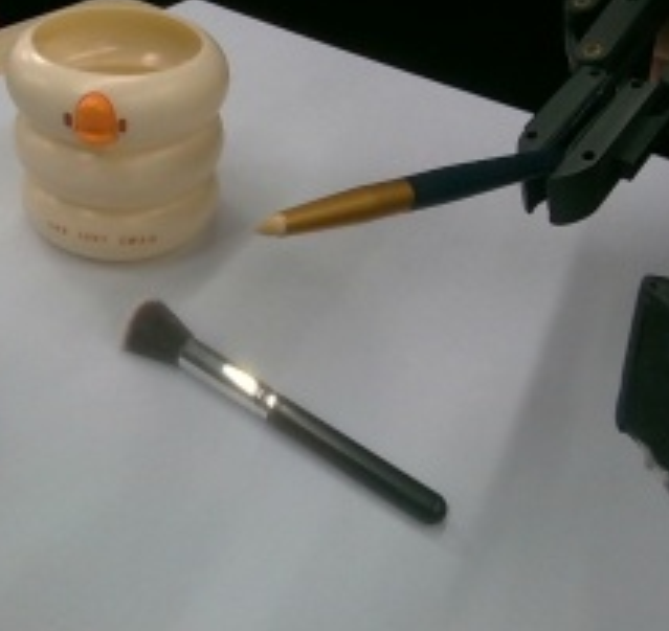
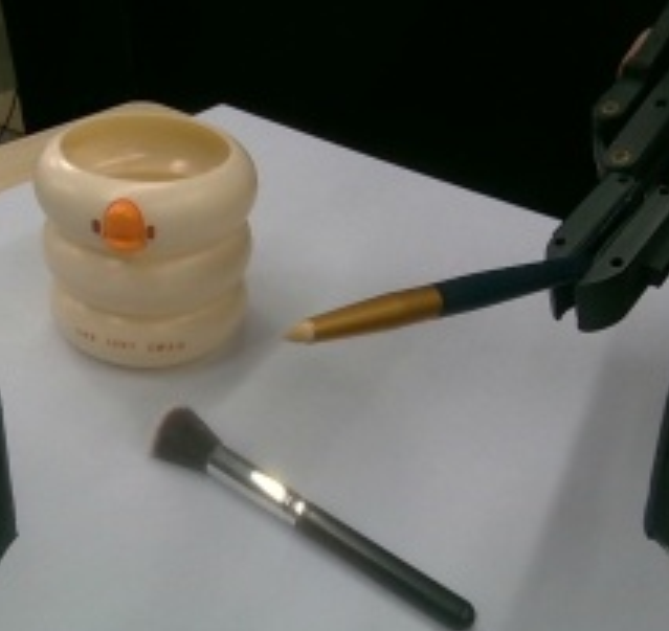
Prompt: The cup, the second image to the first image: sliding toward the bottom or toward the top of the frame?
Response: toward the top

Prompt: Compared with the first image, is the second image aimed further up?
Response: yes

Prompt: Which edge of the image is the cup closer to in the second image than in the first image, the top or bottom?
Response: bottom

